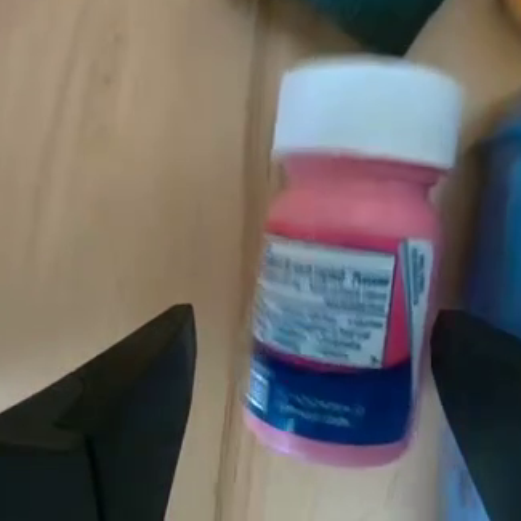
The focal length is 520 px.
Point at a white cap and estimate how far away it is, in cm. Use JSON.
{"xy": [371, 106], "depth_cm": 10.4}
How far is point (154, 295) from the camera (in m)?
0.14
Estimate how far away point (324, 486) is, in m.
0.14
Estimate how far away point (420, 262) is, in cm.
10.3
